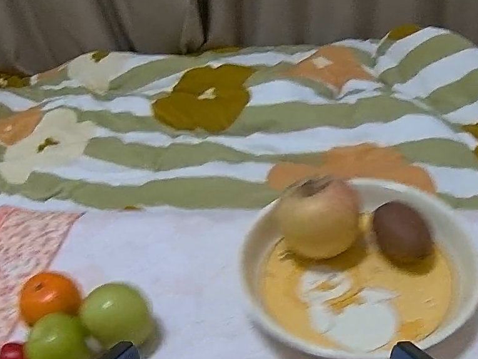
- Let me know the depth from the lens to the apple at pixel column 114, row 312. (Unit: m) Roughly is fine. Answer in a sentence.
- The distance from the camera to the apple at pixel column 114, row 312 is 0.33m.
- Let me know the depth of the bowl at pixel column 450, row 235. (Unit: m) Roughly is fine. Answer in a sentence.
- The distance from the camera to the bowl at pixel column 450, row 235 is 0.39m.
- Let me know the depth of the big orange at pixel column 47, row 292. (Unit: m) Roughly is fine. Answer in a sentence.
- The distance from the camera to the big orange at pixel column 47, row 292 is 0.36m.
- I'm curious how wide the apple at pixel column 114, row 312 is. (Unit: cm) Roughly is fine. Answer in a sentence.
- Side to side, the width of the apple at pixel column 114, row 312 is about 6cm.
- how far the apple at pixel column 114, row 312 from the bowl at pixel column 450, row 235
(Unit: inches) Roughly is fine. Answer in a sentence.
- The distance separating the apple at pixel column 114, row 312 and the bowl at pixel column 450, row 235 is roughly 11in.
